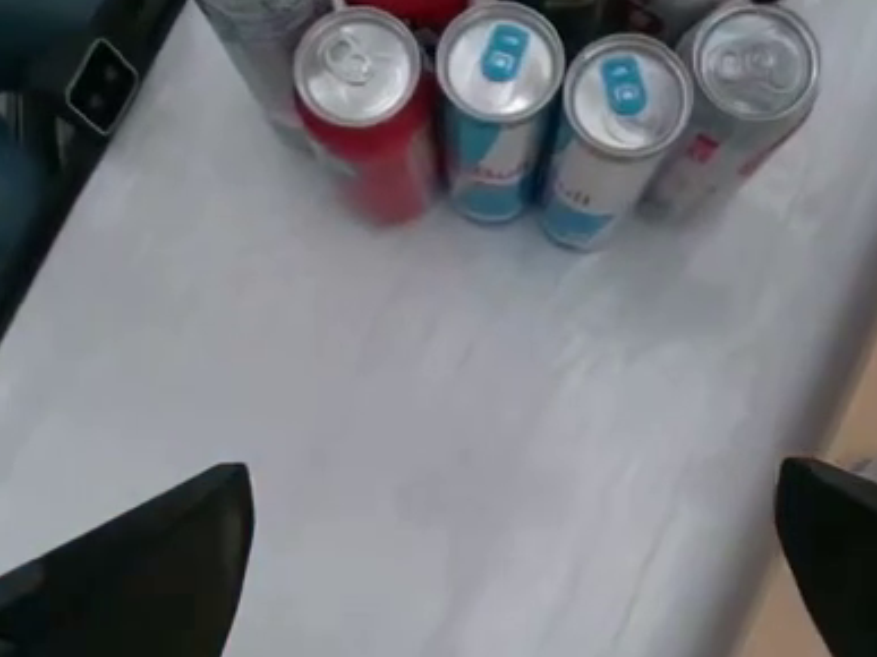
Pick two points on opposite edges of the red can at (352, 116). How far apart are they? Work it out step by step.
Actual span ≈ 5.6 cm
Edges: (302, 119), (431, 112)
Apparent span = sqrt((431 - 302)^2 + (119 - 112)^2) = 129 px
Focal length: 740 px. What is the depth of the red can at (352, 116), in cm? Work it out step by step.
Distance = focal length * actual span / apparent span = 740 * 5.6 / 129 = 32.1 cm
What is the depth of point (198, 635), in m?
0.088
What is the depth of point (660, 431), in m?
0.411
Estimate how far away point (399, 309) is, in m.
0.426
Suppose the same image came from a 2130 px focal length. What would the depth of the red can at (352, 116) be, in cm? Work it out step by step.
Distance = focal length * actual span / apparent span = 2130 * 5.6 / 129 = 92.5 cm
